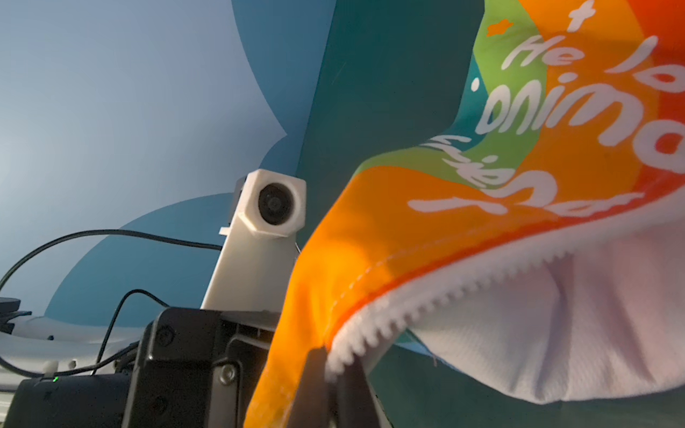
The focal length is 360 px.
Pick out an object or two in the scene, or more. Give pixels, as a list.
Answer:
- white zipper teeth (475, 287)

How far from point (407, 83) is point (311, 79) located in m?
0.344

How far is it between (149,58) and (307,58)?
0.281 metres

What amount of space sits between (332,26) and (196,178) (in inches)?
14.47

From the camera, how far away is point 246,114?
2.191 feet

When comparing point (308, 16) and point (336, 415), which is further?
point (308, 16)

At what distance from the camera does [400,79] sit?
1.315 feet

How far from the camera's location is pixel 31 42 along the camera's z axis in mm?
503

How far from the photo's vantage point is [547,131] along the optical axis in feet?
0.580

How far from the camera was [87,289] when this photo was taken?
67.9 centimetres

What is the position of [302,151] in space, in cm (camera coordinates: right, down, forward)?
(-7.7, -11.6, 67.8)

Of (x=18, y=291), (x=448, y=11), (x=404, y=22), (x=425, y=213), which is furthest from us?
(x=18, y=291)

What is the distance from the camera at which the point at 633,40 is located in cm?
16.8

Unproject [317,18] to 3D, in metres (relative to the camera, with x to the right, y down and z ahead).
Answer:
(-0.049, -0.352, 0.647)

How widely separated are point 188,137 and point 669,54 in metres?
0.651

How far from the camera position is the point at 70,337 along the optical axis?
351mm

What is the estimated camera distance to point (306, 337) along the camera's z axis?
0.100 metres

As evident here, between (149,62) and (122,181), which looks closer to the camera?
(149,62)
